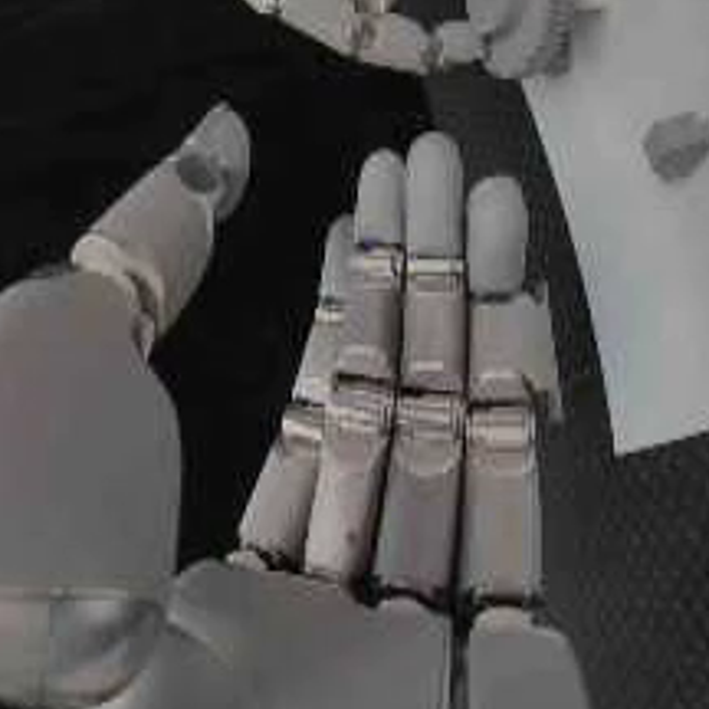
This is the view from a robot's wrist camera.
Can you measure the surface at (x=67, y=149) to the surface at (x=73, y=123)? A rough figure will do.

5 centimeters

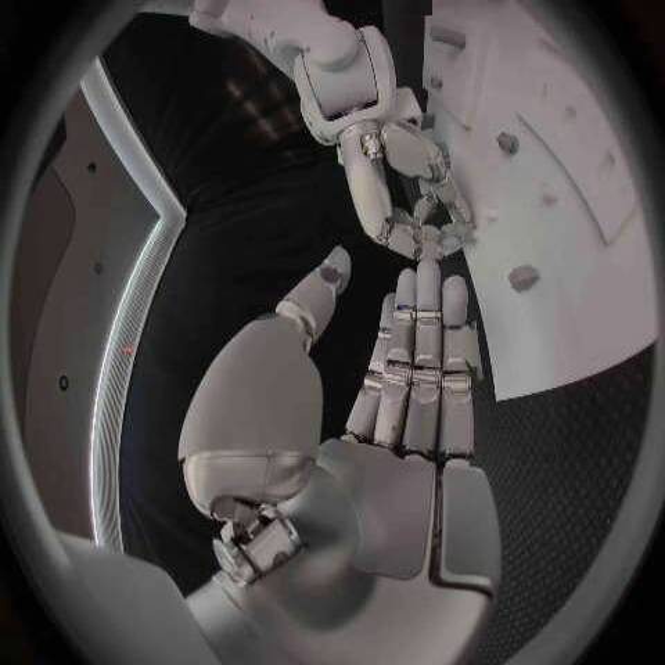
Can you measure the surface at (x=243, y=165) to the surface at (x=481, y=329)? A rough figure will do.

159 centimeters

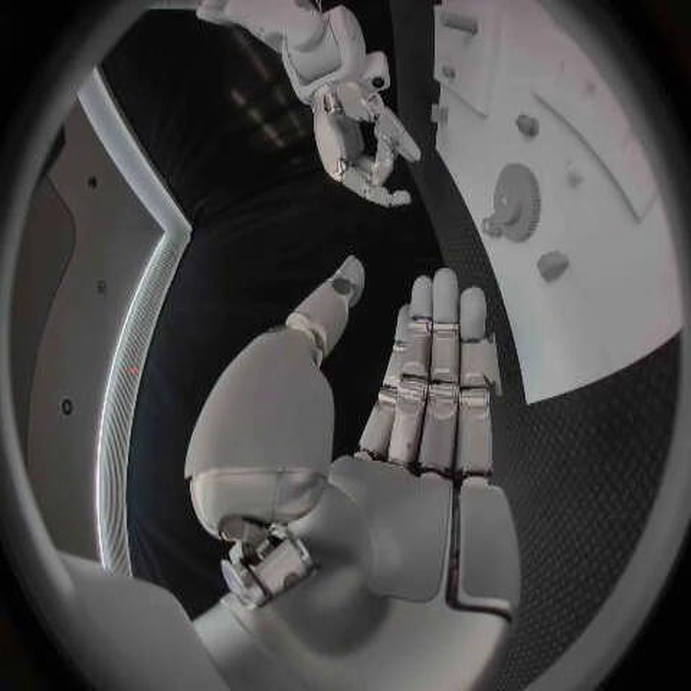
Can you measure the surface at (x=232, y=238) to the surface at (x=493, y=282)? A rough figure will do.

139 centimeters

